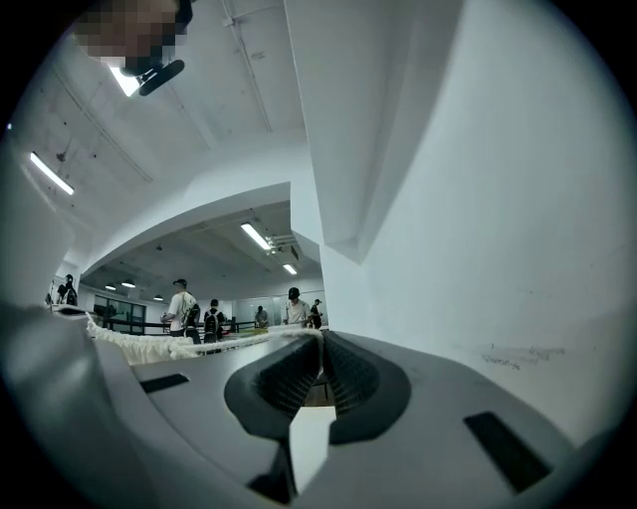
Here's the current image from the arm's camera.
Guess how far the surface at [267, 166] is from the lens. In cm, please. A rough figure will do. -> Somewhere near 125 centimetres.
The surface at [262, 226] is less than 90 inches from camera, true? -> No.
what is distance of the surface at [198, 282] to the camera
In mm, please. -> Close to 5541 millimetres.
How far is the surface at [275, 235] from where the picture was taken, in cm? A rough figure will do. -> About 388 centimetres.
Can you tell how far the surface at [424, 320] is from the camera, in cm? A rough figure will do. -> I'd say 24 centimetres.
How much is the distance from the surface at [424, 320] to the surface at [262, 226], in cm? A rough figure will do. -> They're about 369 centimetres apart.
